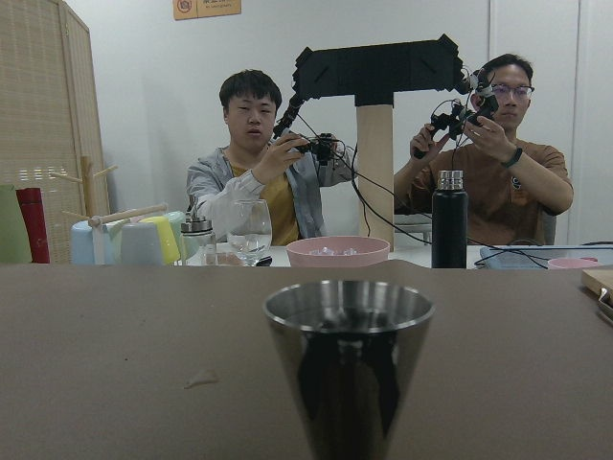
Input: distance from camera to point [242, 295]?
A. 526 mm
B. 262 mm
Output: A
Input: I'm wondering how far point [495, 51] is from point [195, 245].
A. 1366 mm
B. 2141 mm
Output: B
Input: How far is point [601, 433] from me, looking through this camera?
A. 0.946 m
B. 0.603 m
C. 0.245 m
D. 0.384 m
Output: C
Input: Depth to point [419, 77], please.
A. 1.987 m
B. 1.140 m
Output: B
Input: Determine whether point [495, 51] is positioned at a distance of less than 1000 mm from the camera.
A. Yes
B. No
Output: B
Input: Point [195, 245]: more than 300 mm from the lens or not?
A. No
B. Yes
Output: B
